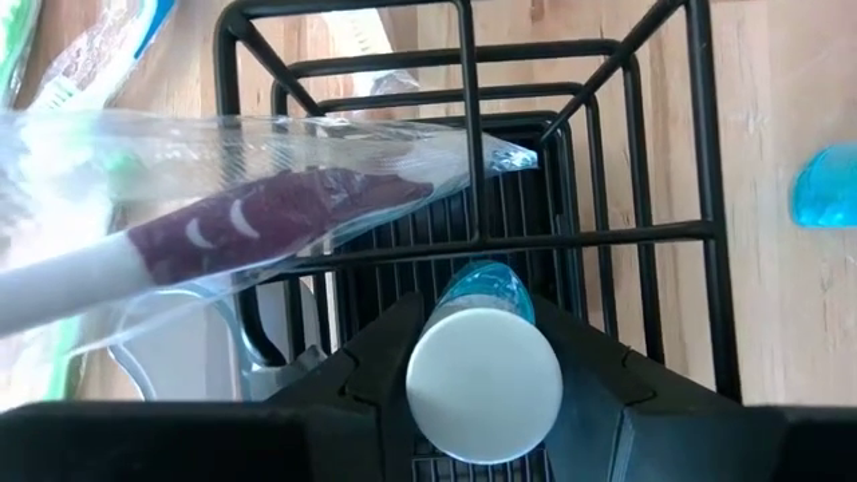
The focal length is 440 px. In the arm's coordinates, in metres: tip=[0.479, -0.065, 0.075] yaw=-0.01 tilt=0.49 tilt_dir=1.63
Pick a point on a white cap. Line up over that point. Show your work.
White cap: pixel (484, 379)
Going straight down, the gripper lands at: (471, 320)
Offset right in the image ~ -0.001 m
Offset up in the image ~ -0.007 m
Image right, in the arm's axes = (cos(yaw), sin(yaw)) = (cos(-0.01), sin(-0.01)) = (1.000, -0.010)
Image up, in the arm's axes = (-sin(yaw), cos(yaw)) = (0.010, 1.000)
Move = offset right * image right + offset up * image up = -0.001 * (1.000, -0.010) + (-0.007) * (0.010, 1.000) = (-0.001, -0.007) m
Goal = tip + move = (0.479, -0.065) + (-0.001, -0.007) = (0.478, -0.072) m
Distance to move = sqrt((-0.001)**2 + (-0.007)**2) = 0.007 m
Lined up before moving (within 0.02 m)? 0.007 < 0.02, so yes
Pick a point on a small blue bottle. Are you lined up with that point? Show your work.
Small blue bottle: pixel (825, 185)
Going straight down, the gripper lands at: (471, 320)
Offset right in the image ~ 0.118 m
Offset up in the image ~ 0.042 m
Image right, in the arm's axes = (cos(yaw), sin(yaw)) = (cos(-0.01), sin(-0.01)) = (1.000, -0.010)
Image up, in the arm's axes = (-sin(yaw), cos(yaw)) = (0.010, 1.000)
Move = offset right * image right + offset up * image up = 0.118 * (1.000, -0.010) + 0.042 * (0.010, 1.000) = (0.118, 0.041) m
Goal = tip + move = (0.479, -0.065) + (0.118, 0.041) = (0.597, -0.024) m
Distance to move = sqrt(0.118**2 + 0.041**2) = 0.125 m
Lined up (within 0.02 m)? 0.125 >= 0.02, so no
